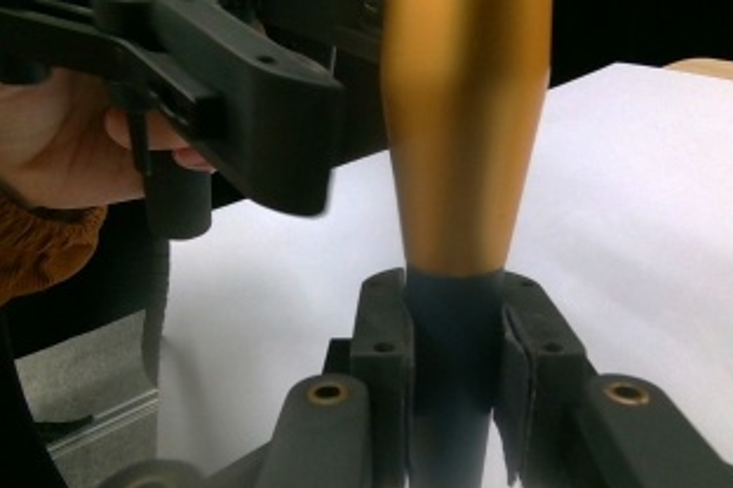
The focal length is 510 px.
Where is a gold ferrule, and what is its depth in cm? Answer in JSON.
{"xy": [466, 48], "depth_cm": 5.8}
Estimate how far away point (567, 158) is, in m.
0.394
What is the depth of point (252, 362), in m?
0.282
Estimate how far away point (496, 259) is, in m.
0.074
